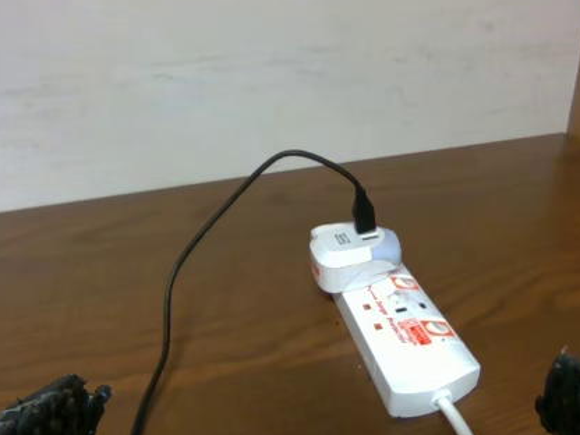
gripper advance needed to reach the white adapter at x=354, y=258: 0.23 meters
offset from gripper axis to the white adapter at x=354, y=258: Right by 0.04 meters / down by 0.08 meters
